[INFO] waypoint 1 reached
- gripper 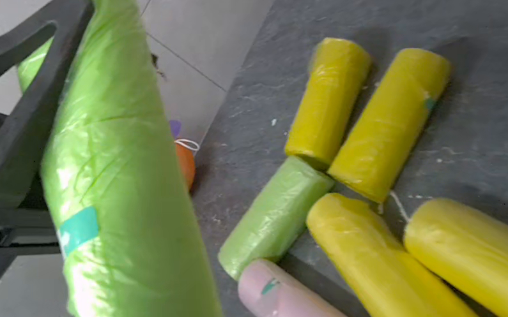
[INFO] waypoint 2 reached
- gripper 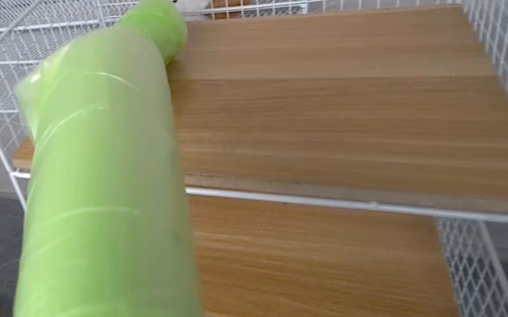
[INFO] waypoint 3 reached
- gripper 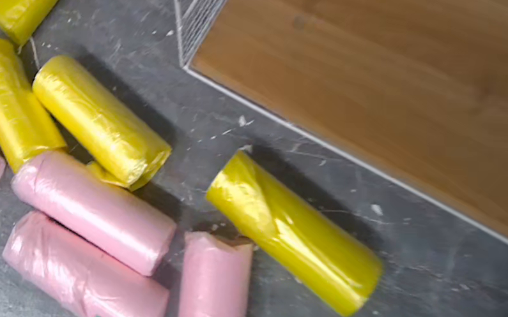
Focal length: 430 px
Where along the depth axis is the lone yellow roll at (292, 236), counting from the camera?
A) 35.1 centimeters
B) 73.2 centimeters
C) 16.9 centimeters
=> A)
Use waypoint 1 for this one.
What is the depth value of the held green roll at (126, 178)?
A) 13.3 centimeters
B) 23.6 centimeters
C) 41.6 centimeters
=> A)
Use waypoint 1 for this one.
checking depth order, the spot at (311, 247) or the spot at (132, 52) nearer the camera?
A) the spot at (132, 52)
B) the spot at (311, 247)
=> A)
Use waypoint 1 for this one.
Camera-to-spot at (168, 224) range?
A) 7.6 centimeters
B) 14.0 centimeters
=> B)
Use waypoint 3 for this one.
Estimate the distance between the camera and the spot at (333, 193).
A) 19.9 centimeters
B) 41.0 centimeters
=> B)
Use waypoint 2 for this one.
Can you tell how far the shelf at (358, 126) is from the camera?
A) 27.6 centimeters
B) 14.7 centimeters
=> A)
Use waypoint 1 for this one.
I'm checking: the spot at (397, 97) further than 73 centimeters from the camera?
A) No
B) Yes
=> A)
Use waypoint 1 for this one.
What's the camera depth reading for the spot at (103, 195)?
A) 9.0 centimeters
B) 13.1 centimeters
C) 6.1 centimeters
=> B)
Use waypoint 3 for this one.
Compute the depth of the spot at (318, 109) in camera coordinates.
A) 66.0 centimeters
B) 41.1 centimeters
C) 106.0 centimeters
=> B)
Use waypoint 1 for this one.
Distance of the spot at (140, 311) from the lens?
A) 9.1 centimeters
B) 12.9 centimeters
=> B)
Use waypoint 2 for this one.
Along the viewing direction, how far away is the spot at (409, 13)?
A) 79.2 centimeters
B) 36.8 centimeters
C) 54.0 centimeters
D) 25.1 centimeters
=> B)
